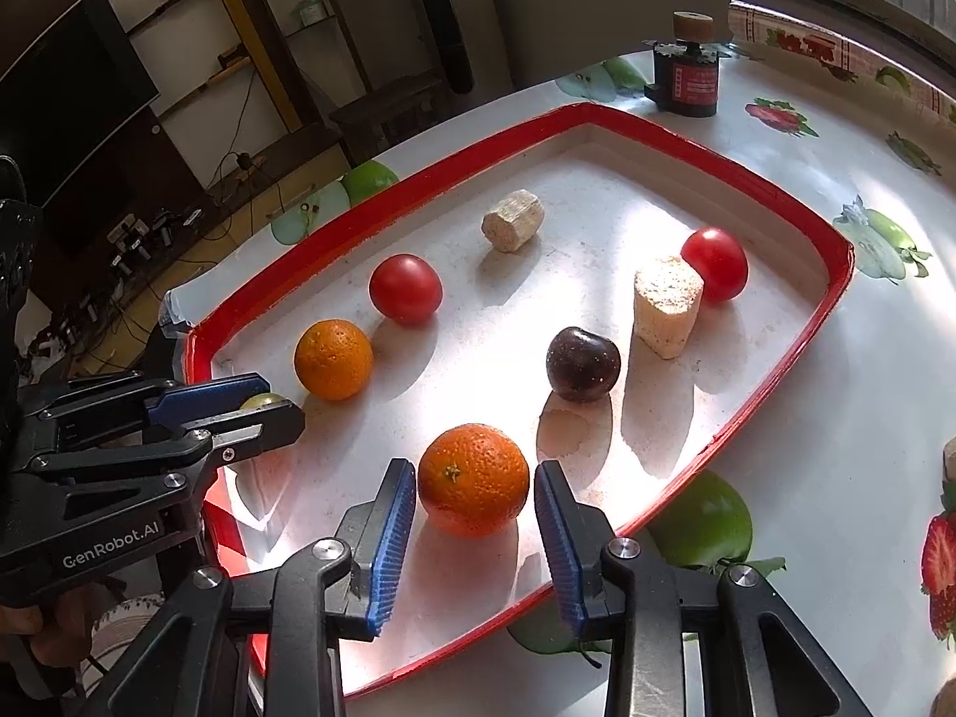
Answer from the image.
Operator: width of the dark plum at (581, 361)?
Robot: roughly 2.7 cm
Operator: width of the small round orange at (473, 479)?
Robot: roughly 3.4 cm
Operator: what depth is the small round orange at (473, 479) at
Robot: roughly 11.5 cm
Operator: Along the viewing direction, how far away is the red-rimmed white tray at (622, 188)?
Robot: roughly 22.0 cm
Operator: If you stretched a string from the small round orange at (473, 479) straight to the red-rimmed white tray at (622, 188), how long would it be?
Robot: roughly 19.6 cm
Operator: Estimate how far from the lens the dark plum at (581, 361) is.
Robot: roughly 14.0 cm
